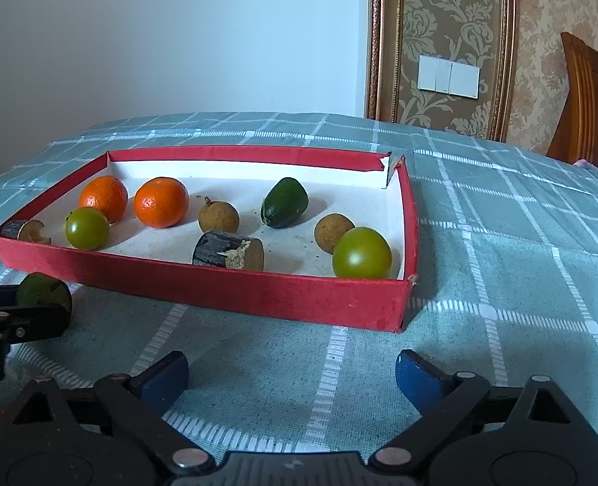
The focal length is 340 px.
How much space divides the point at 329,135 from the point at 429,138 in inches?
6.61

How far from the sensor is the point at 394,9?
0.64 metres

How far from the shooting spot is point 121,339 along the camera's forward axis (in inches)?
6.37

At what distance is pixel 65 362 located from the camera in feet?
0.47

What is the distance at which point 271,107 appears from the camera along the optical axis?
2.805 ft

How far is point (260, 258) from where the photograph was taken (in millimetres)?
186

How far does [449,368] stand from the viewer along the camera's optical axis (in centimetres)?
14.9

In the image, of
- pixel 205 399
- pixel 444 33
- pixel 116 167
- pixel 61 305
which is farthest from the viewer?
pixel 444 33

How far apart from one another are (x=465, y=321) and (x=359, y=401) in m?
0.08

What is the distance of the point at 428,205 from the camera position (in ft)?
0.98

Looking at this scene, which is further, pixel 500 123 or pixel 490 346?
pixel 500 123

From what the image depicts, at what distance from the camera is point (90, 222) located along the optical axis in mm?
217

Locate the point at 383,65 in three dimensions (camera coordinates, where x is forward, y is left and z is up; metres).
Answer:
(0.718, -0.196, 0.419)

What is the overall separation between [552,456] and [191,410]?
0.433 feet

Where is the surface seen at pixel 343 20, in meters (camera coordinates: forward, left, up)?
(0.735, -0.111, 0.565)

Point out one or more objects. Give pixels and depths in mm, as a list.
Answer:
- tray (204, 285): 168 mm

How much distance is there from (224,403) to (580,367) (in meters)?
0.20

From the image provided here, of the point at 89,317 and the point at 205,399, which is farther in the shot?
the point at 89,317
